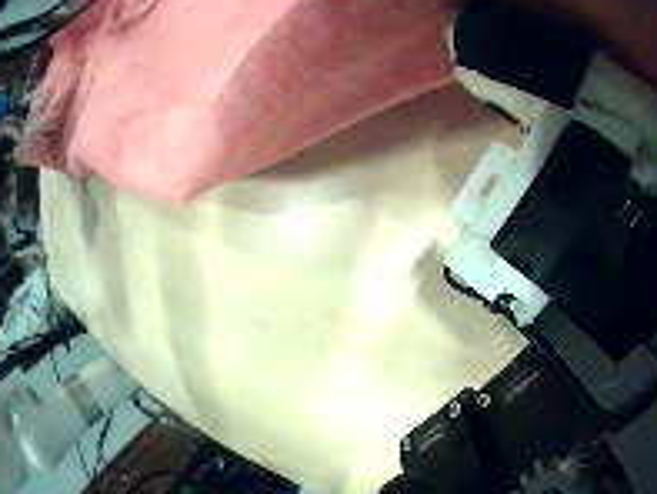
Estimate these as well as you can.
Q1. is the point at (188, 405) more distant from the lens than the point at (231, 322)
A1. Yep.

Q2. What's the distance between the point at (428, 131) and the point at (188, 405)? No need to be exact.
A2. About 39 cm.

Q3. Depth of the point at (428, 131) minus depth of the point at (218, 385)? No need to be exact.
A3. About -12 cm.

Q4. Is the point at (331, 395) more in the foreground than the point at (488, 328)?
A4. Nope.

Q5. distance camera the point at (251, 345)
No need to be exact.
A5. About 19 cm.

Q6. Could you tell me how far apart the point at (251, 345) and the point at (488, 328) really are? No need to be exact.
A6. About 17 cm.

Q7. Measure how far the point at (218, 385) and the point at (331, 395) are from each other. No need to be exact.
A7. About 13 cm.

